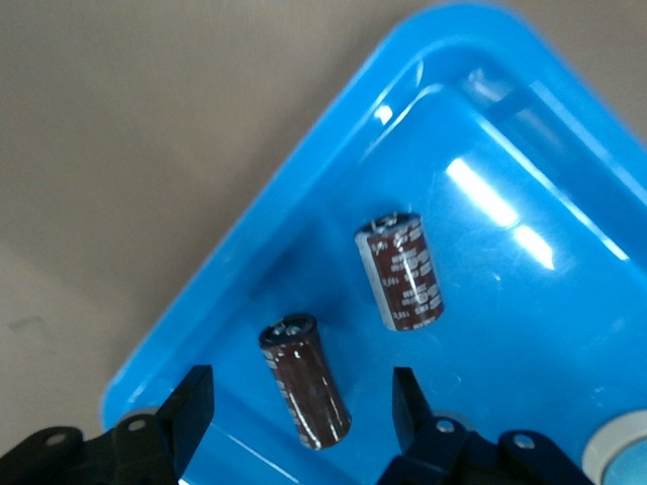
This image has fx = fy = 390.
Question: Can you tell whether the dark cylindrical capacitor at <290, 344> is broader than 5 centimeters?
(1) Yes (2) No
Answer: 2

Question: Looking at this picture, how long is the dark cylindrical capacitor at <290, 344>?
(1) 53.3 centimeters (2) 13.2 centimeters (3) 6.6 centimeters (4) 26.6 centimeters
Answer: 3

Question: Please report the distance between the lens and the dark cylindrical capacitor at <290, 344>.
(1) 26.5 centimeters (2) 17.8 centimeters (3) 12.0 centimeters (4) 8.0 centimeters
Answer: 2

